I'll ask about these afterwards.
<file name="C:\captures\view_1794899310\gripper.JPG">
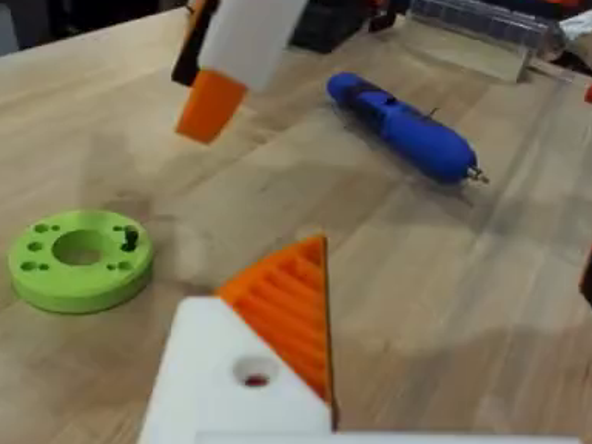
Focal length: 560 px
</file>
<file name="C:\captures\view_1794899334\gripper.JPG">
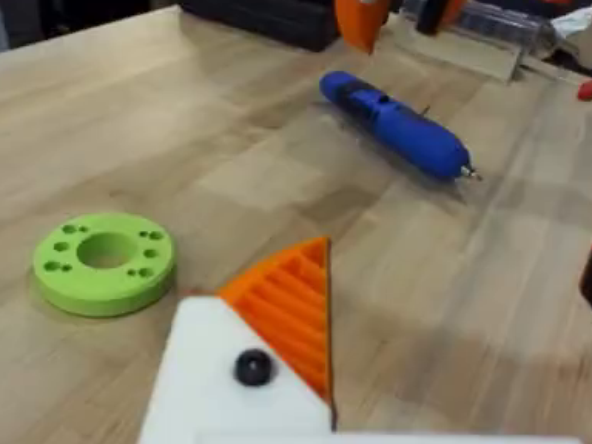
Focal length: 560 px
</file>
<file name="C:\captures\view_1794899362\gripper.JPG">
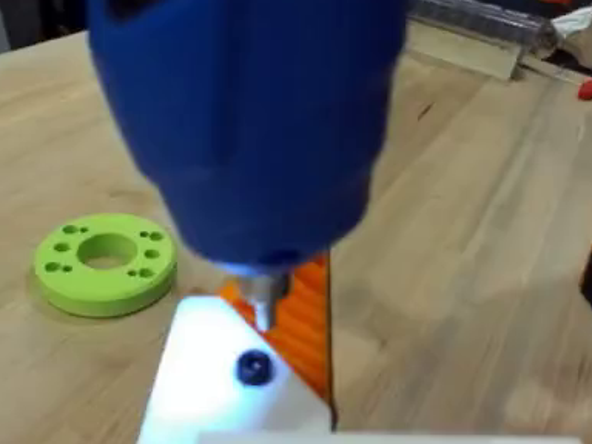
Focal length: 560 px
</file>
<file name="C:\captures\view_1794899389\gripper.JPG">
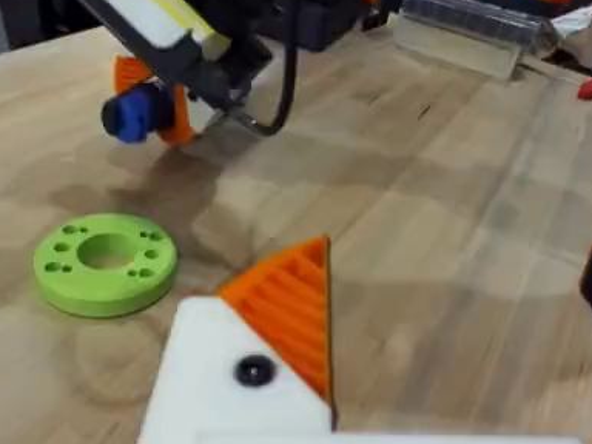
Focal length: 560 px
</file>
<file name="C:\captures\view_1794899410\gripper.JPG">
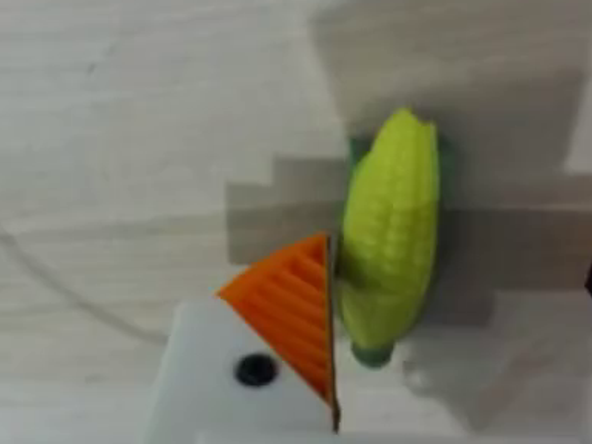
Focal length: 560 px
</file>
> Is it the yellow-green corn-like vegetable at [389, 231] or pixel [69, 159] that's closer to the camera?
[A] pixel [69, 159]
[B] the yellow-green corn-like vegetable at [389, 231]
[B] the yellow-green corn-like vegetable at [389, 231]
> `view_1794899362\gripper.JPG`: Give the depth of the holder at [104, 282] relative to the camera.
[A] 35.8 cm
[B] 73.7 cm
[A] 35.8 cm
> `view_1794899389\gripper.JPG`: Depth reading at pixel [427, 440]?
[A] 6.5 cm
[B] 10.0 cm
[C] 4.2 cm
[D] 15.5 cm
[B] 10.0 cm
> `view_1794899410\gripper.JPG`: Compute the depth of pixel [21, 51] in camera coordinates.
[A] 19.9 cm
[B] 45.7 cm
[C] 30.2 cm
[A] 19.9 cm
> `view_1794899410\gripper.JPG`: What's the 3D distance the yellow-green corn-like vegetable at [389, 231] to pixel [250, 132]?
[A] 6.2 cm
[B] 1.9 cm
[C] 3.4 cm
[A] 6.2 cm
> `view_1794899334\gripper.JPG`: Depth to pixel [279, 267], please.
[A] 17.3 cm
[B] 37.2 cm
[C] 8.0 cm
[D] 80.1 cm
[A] 17.3 cm
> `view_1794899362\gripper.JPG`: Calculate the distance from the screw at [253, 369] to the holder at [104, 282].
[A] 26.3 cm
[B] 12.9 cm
[A] 26.3 cm
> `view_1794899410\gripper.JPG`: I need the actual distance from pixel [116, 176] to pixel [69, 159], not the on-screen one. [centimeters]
1.8 cm
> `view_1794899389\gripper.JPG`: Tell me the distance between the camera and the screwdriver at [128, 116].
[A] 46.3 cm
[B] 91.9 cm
[A] 46.3 cm
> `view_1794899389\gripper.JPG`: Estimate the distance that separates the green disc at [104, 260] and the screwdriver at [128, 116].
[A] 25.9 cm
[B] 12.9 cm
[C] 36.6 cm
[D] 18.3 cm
[B] 12.9 cm
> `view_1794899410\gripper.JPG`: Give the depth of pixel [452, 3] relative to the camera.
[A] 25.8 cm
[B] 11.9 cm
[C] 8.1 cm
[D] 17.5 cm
[D] 17.5 cm
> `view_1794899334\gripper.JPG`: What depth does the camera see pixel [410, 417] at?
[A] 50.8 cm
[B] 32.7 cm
[B] 32.7 cm
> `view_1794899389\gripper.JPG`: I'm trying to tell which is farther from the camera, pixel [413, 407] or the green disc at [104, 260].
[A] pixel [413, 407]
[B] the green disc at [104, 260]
[B] the green disc at [104, 260]
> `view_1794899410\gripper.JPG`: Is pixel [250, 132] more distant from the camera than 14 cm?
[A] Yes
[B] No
[A] Yes
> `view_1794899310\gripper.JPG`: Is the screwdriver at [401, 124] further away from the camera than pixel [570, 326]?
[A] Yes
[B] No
[A] Yes
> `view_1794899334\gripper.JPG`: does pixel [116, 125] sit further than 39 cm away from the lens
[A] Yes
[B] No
[A] Yes
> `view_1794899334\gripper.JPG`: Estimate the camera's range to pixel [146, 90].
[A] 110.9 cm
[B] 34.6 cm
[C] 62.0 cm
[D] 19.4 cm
[C] 62.0 cm
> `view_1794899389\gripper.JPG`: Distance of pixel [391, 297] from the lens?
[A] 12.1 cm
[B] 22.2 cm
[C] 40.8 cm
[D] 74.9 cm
[C] 40.8 cm
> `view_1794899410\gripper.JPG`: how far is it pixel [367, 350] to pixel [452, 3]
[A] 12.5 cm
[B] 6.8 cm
[A] 12.5 cm
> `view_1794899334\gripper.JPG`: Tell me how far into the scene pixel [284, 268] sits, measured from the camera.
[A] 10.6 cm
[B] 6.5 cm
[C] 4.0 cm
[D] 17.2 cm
[D] 17.2 cm
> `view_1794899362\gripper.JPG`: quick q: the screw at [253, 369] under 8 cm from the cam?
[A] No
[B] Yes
[A] No
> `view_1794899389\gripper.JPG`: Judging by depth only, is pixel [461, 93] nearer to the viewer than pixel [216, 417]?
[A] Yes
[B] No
[B] No
